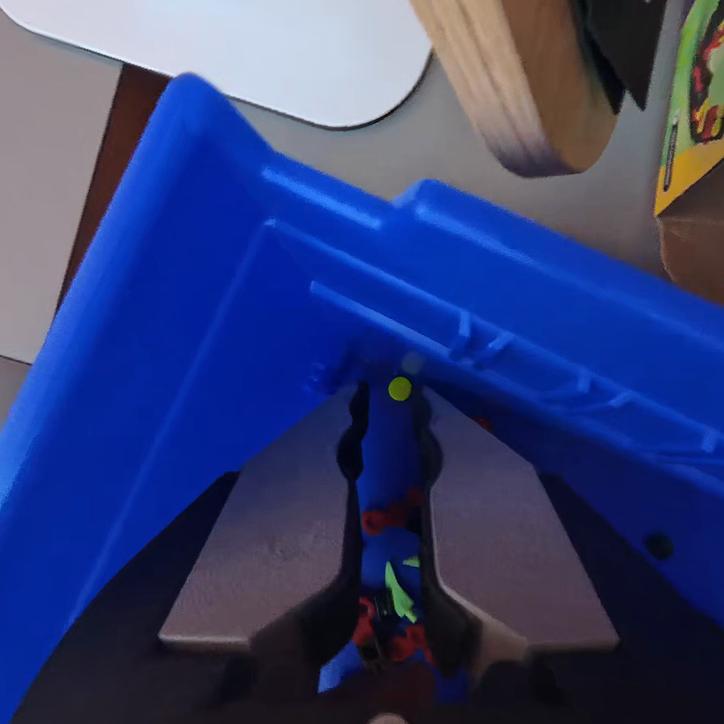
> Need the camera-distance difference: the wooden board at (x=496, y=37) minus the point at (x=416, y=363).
approximately -8.2cm
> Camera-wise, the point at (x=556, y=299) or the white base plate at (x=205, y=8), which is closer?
the point at (x=556, y=299)
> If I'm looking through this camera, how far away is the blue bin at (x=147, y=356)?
approximately 7.5cm
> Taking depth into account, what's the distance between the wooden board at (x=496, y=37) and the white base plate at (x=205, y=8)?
approximately 16.8cm
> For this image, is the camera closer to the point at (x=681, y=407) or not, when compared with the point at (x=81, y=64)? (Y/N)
Y
